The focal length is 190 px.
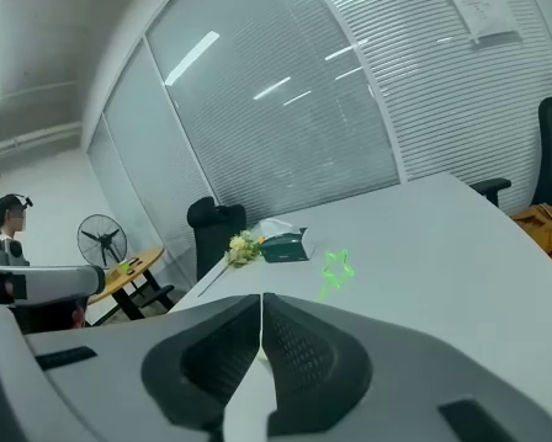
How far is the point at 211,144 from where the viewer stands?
1042 mm

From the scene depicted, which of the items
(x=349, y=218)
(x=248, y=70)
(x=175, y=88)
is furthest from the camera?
(x=175, y=88)

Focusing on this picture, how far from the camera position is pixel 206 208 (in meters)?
1.012

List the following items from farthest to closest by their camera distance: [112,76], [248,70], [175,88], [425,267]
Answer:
[112,76] → [175,88] → [248,70] → [425,267]

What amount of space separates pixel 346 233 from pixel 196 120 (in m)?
1.063

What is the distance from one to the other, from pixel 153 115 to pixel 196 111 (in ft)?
1.543

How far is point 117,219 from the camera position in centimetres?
220.0

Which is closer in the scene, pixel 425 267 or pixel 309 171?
pixel 425 267

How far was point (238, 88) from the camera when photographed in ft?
2.690

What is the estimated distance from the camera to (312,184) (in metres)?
0.930

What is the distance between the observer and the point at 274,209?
108.8cm

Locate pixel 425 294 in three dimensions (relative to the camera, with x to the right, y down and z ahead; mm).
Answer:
(277, 140, 290)

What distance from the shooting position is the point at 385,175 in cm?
77.3

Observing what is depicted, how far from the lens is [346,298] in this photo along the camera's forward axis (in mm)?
376

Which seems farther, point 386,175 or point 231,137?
point 231,137

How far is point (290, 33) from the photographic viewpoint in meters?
0.610

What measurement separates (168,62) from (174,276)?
224.1 centimetres

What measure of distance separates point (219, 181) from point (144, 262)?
3.072 ft

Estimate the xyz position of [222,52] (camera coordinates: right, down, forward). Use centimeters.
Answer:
(-27.4, -90.2, 74.3)

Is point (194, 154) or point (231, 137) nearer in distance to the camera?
point (231, 137)

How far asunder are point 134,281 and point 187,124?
8.077ft

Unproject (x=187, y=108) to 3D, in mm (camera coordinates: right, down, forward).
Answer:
(-555, -710, 980)

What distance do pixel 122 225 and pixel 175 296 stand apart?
4.245 ft
